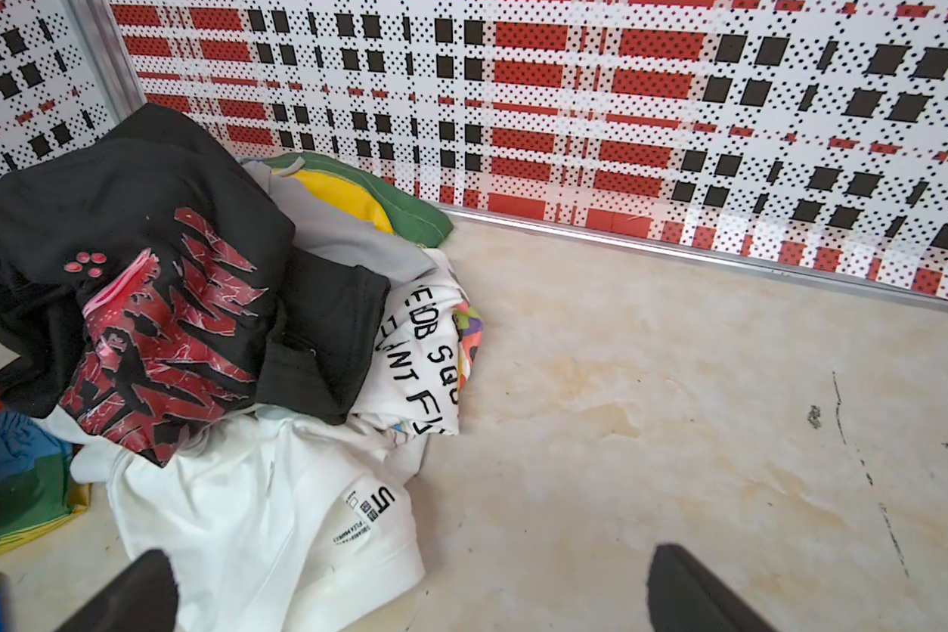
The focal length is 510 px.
which direction should the robot hand go, and how much, to face the black garment at (139,231) straight on
Tell me briefly.
Approximately 133mm to the left and 1mm up.
Give me the range from the camera to the black garment at (139,231). Answer in a sentence.
The depth is 248mm.
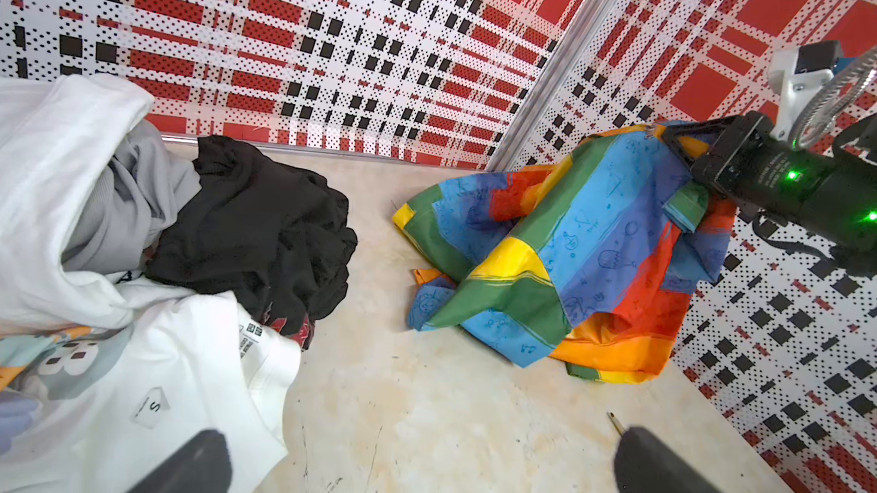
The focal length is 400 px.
Give me the range from the camera to the black garment at (260,237). Answer in a sentence.
The depth is 307mm.
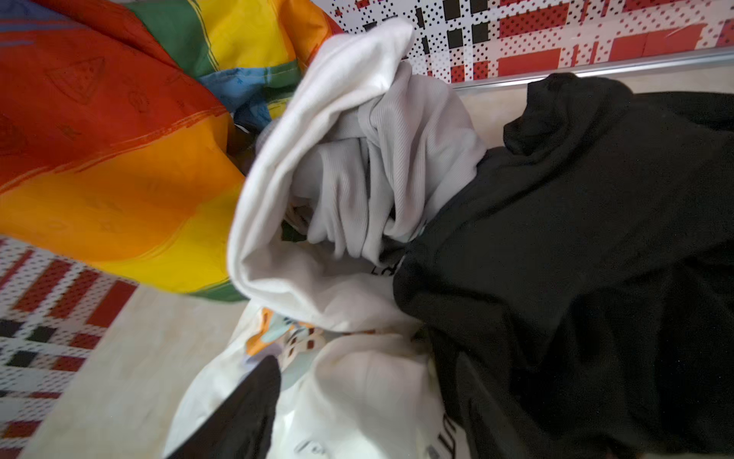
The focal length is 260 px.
Give me the range from the camera to the black garment at (564,278). Answer in a sentence.
The depth is 95mm.
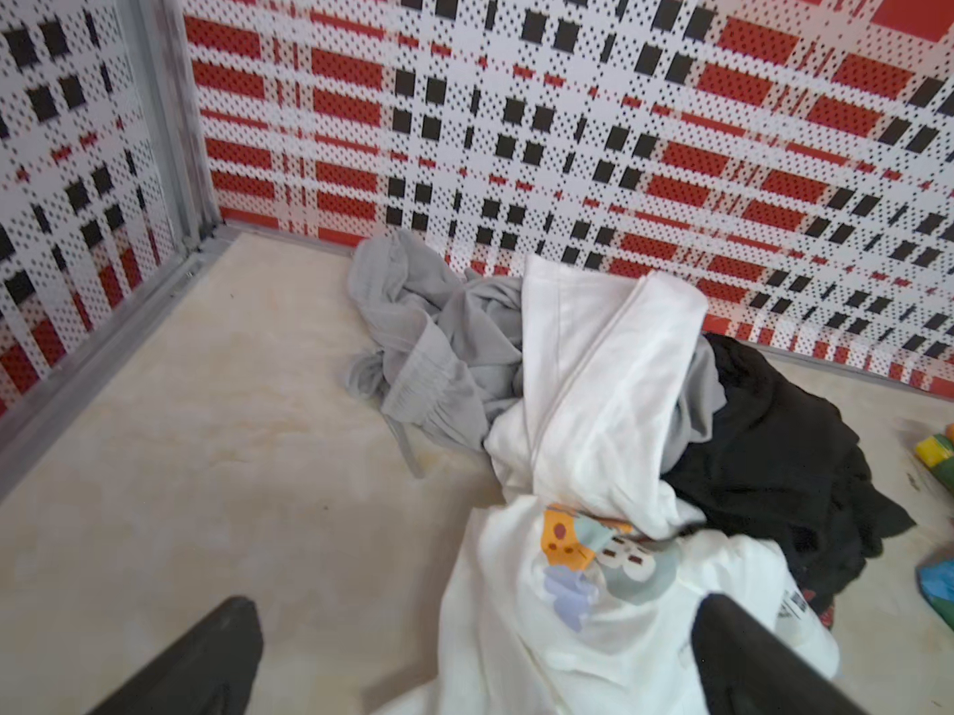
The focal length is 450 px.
Give me the range from the camera to the black garment at (777,479). Answer in a sentence.
The depth is 286mm.
